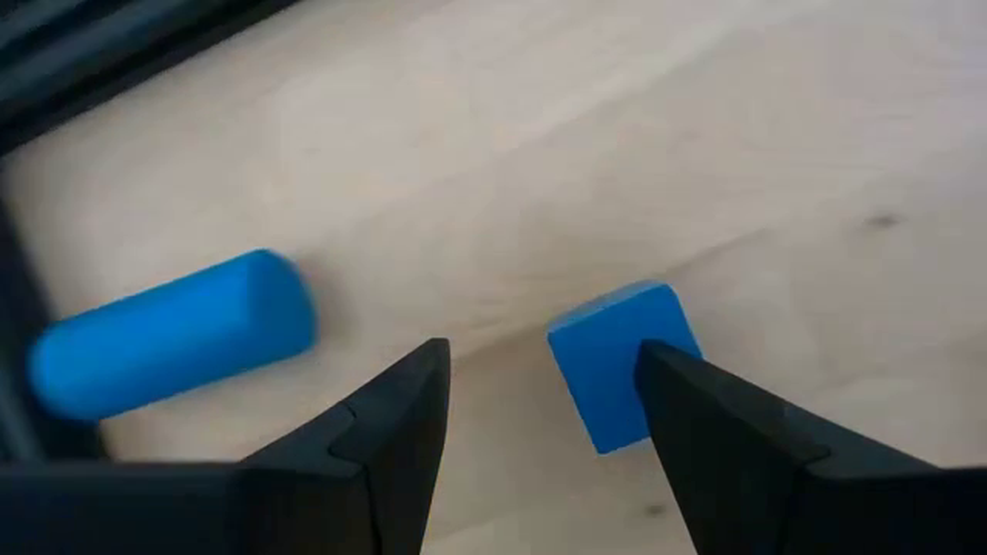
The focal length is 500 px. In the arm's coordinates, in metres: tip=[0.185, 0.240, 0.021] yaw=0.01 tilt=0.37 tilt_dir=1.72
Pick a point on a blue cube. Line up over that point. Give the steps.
Blue cube: pixel (620, 363)
Going straight down, the gripper lands at: (540, 355)
Gap right in the image ≈ 0.017 m
Gap up in the image ≈ 0.002 m
Image right, in the arm's axes = (cos(yaw), sin(yaw)) = (cos(0.01), sin(0.01)) = (1.000, 0.010)
Image up, in the arm's axes = (-sin(yaw), cos(yaw)) = (-0.010, 1.000)
Move = gap right × image right + gap up × image up = 0.017 × (1.000, 0.010) + 0.002 × (-0.010, 1.000) = (0.017, 0.002) m
Goal = tip + move = (0.185, 0.240) + (0.017, 0.002) = (0.202, 0.242) m
Distance to move = √(0.017² + 0.002²) = 0.017 m
Lined up before moving (within 0.02 m)? 0.017 < 0.02, so yes
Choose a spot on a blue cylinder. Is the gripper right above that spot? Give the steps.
Blue cylinder: pixel (171, 338)
Going straight down, the gripper lands at: (540, 355)
Gap right in the image ≈ -0.089 m
Gap up in the image ≈ 0.006 m
Image right, in the arm's axes = (cos(yaw), sin(yaw)) = (cos(0.01), sin(0.01)) = (1.000, 0.010)
Image up, in the arm's axes = (-sin(yaw), cos(yaw)) = (-0.010, 1.000)
Move = gap right × image right + gap up × image up = -0.089 × (1.000, 0.010) + 0.006 × (-0.010, 1.000) = (-0.089, 0.005) m
Goal = tip + move = (0.185, 0.240) + (-0.089, 0.005) = (0.096, 0.245) m
Distance to move = √((-0.089)² + 0.005²) = 0.089 m
Lined up (within 0.02 m)? 0.089 ≥ 0.02, so no
